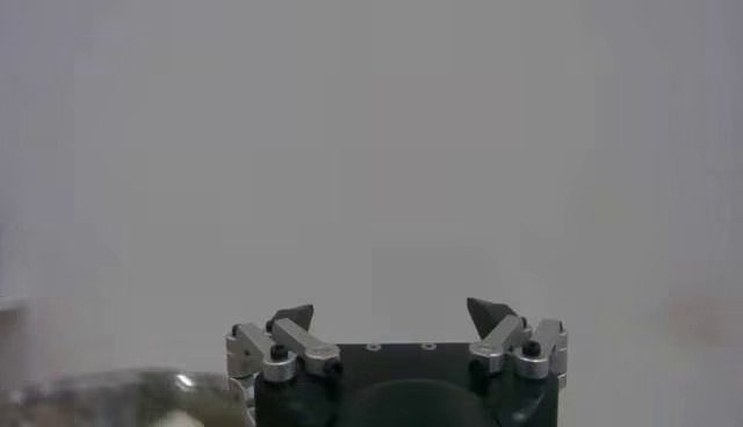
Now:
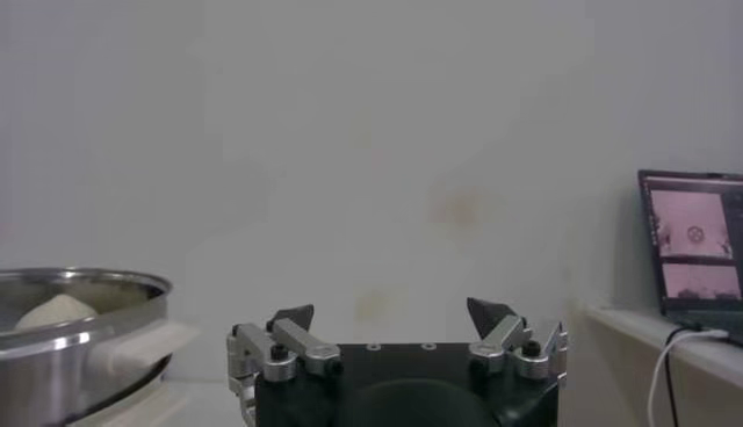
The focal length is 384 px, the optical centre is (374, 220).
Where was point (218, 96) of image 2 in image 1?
[361, 164]
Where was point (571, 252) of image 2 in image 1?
out of view
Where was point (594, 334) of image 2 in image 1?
out of view
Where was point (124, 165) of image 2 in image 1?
[267, 240]
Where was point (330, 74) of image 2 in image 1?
[492, 129]
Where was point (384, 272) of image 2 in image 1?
[571, 397]
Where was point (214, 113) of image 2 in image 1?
[355, 182]
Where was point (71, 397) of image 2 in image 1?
out of view
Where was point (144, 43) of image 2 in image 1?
[291, 113]
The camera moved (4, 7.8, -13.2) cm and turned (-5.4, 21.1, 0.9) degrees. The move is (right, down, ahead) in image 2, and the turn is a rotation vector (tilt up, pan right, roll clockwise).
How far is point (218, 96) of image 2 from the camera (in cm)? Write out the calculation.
Match in image 1: (361, 164)
Lens distortion: small
Without the rotation = (361, 164) rotated by (5.4, -21.1, -0.9) degrees = (207, 121)
Disparity in y = 121 − 96 = 25 px
Pixels from centre = 121 − 220 = -99 px
Depth = (focal length × move down − pixels from centre × move ahead) / disparity = (384 × 7.8 − (-99) × (-13.2)) / 25 = (2995.2 − 1306.8) / 25 = 1688.4 / 25 = 67.5 cm
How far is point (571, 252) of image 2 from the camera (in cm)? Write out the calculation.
Match in image 1: out of view, so can't triangulate
Depth by eye ≈ 71.0 cm
